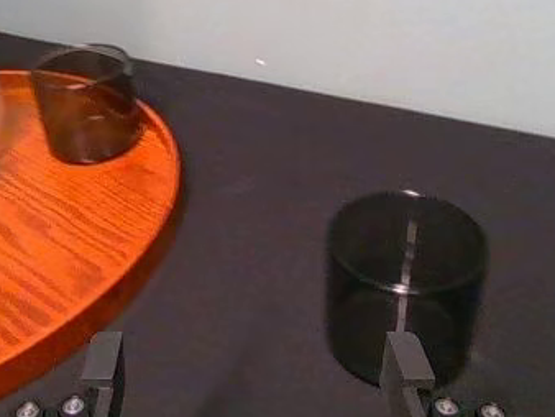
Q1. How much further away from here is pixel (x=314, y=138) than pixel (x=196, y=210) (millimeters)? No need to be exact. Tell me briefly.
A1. Looks like 62 mm.

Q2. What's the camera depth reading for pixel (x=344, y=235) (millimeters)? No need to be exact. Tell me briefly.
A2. Approximately 294 mm.

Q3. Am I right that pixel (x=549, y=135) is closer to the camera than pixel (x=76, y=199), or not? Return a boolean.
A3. False

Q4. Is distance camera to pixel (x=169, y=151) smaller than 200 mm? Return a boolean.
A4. False

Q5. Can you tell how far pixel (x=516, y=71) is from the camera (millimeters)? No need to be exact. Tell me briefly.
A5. Estimated at 444 mm.

